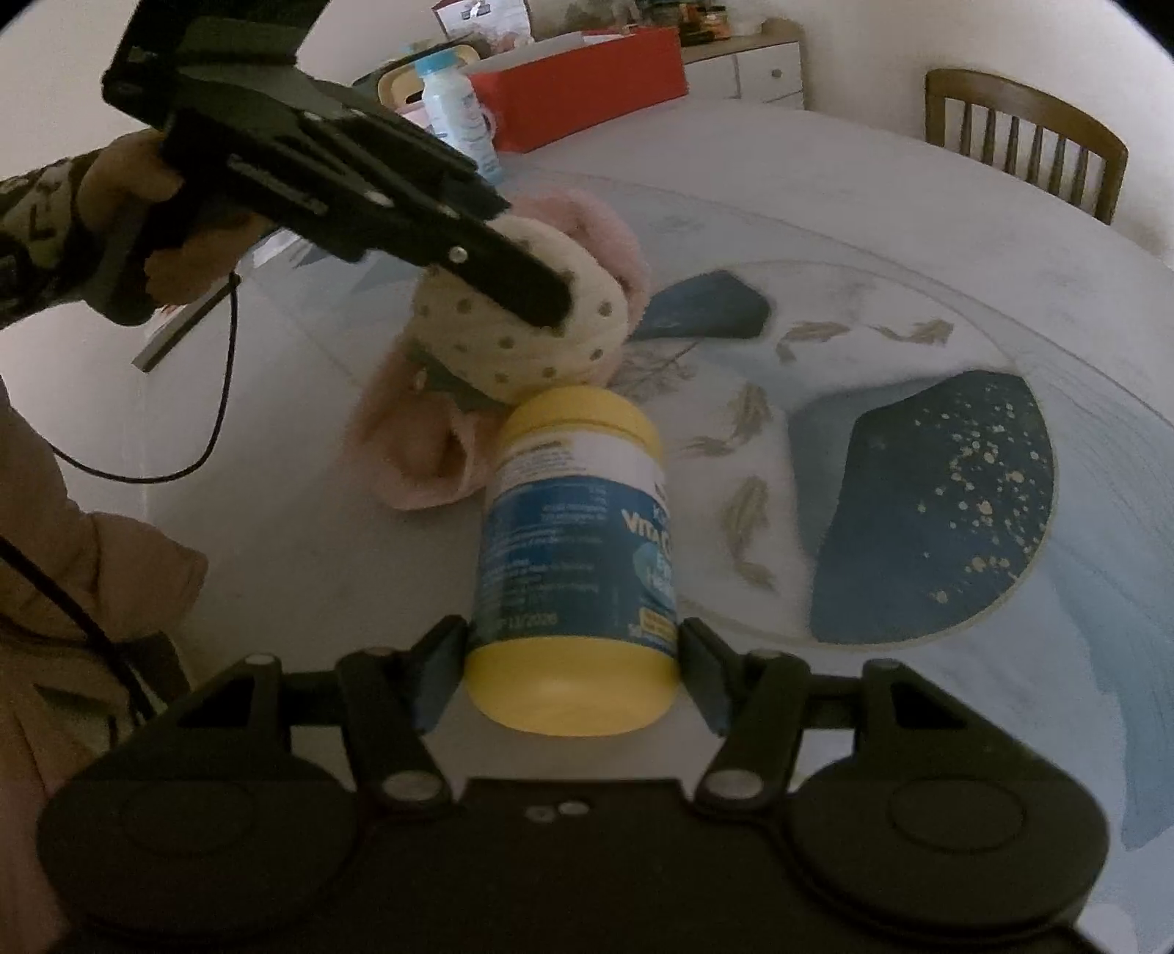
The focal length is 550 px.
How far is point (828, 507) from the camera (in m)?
0.21
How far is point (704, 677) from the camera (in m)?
0.11
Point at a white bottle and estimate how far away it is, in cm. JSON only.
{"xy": [450, 100], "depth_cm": 41.6}
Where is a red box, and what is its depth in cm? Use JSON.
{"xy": [544, 100], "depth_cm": 51.1}
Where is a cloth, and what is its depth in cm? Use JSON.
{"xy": [417, 445], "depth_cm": 23.1}
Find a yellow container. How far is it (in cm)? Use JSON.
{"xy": [572, 650], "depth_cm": 11.6}
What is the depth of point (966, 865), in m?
0.04
